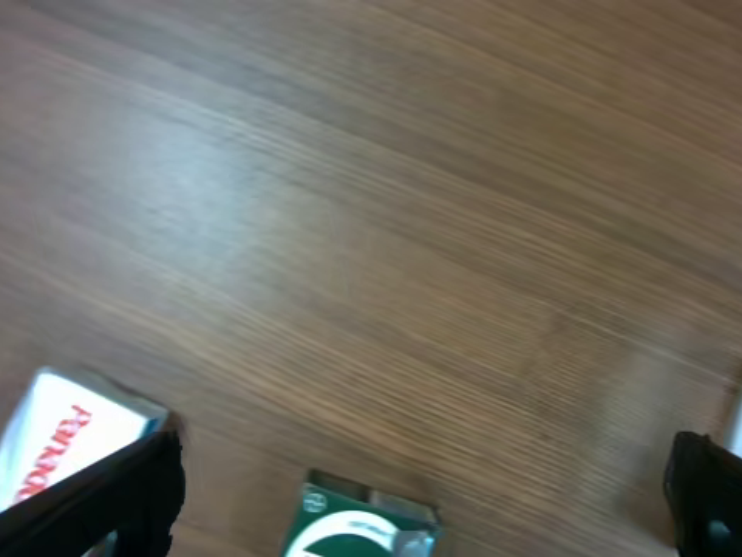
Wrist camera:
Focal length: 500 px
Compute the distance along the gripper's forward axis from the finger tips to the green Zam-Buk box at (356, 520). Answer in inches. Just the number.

2.9

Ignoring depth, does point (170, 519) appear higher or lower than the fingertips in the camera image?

lower

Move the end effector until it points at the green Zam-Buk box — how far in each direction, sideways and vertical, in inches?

left by 1.2; down by 4.4

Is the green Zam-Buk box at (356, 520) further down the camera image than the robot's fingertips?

yes

